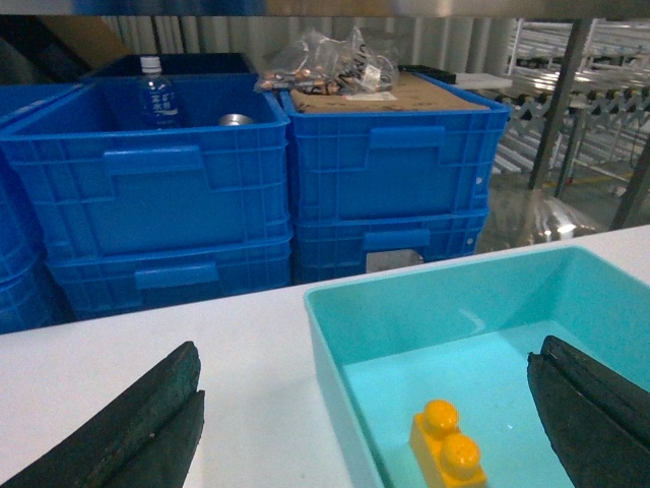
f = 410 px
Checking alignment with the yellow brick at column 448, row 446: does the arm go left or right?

right

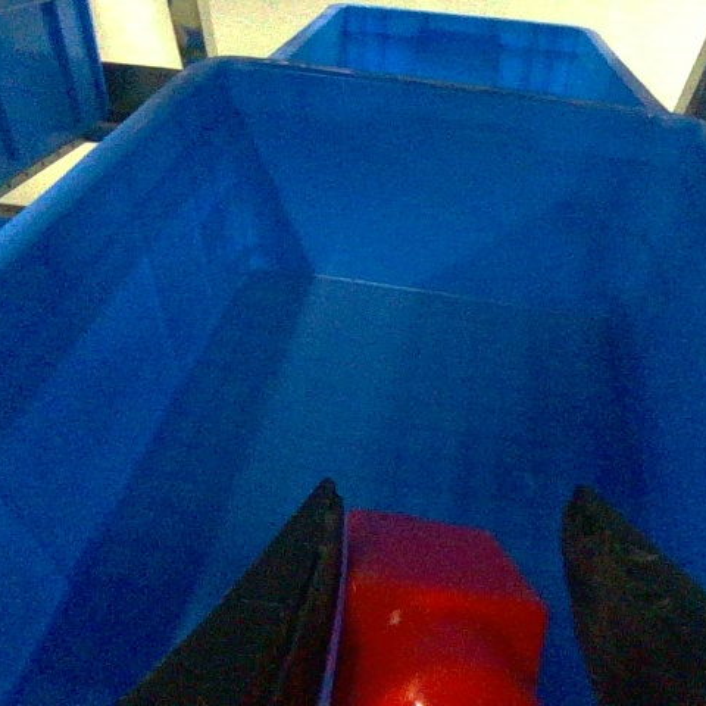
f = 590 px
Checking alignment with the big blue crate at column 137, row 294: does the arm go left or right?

left

